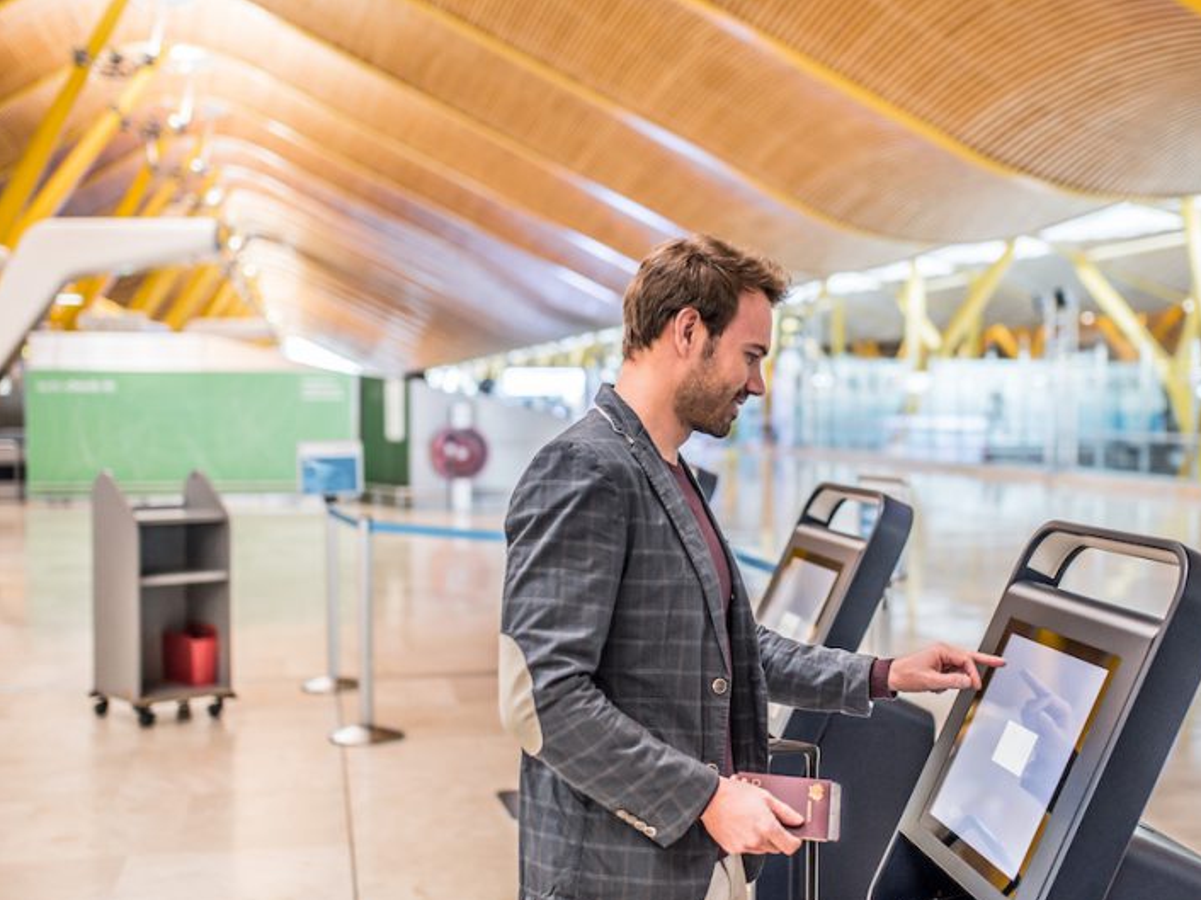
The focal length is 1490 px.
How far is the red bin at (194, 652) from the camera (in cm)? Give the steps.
Opposite edges: (191, 624), (191, 688)
True size ~ 33.0 cm
Apparent size = 688 - 624 = 64 px
Depth = focal length * true size / apparent size = 1490 * 33.0 / 64 = 768.3 cm
